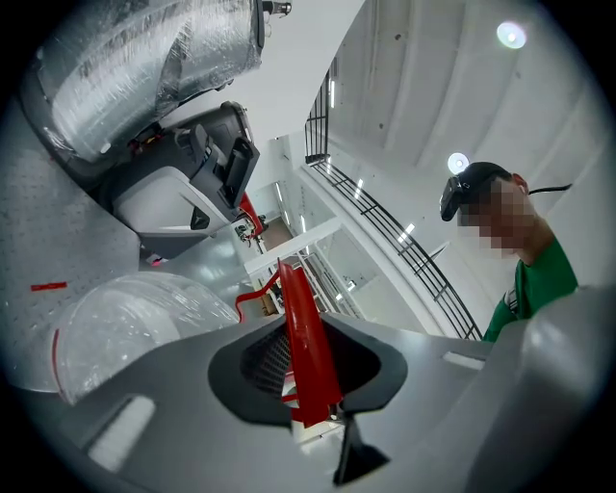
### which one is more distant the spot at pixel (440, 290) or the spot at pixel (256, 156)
the spot at pixel (440, 290)

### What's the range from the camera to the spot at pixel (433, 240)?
446 centimetres

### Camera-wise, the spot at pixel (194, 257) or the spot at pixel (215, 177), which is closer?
the spot at pixel (215, 177)

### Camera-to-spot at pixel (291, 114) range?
165 centimetres

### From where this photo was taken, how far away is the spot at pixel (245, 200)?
162 centimetres

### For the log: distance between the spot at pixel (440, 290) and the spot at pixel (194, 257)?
424 centimetres

